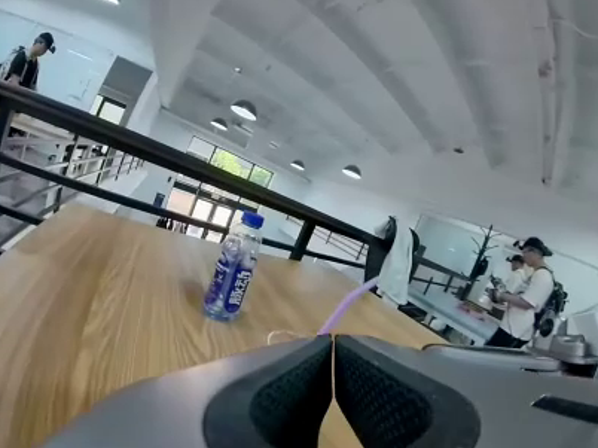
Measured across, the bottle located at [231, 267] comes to 2.7 in.
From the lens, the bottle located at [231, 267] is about 14.6 in away.
